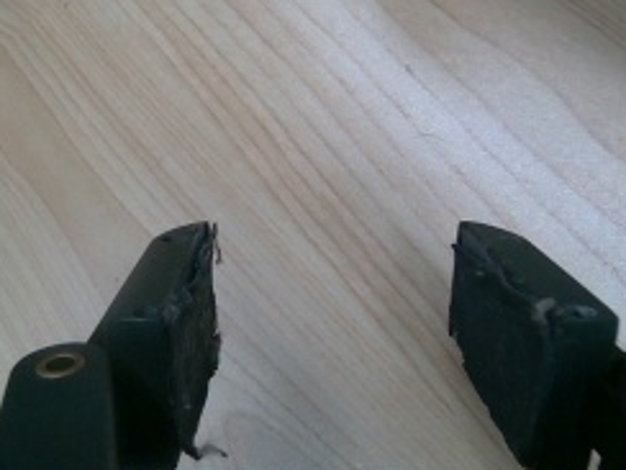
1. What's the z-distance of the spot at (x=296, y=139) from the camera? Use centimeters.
Approximately 15.2 centimeters
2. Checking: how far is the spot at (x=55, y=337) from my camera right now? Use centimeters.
Approximately 16.5 centimeters
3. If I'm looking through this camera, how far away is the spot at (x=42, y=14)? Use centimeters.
Approximately 19.0 centimeters
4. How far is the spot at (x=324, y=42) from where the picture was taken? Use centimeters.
Approximately 15.5 centimeters
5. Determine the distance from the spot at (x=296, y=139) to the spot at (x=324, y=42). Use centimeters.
Approximately 2.9 centimeters
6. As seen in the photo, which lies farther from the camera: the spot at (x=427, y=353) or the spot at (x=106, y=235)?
The spot at (x=106, y=235)
